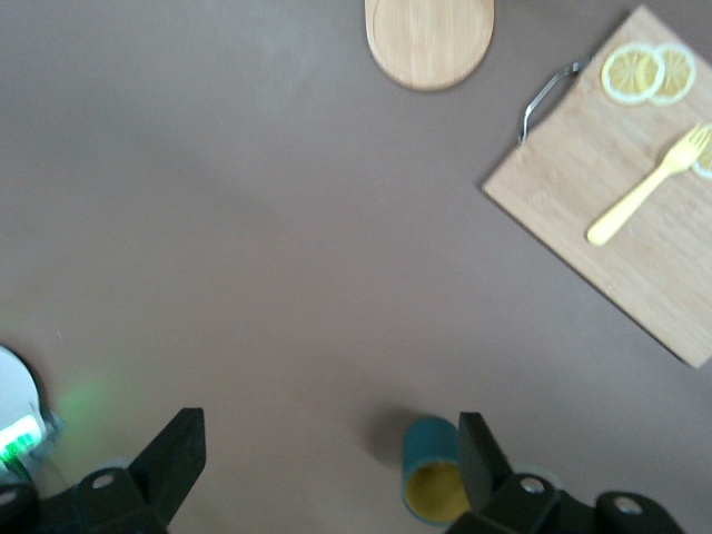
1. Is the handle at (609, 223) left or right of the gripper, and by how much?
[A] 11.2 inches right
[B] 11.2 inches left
A
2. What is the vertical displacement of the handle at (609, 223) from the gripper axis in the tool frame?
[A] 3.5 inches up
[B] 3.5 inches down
A
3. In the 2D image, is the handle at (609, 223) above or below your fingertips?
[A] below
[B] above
B
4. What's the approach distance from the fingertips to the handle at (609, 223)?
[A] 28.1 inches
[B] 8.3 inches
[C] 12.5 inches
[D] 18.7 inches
C
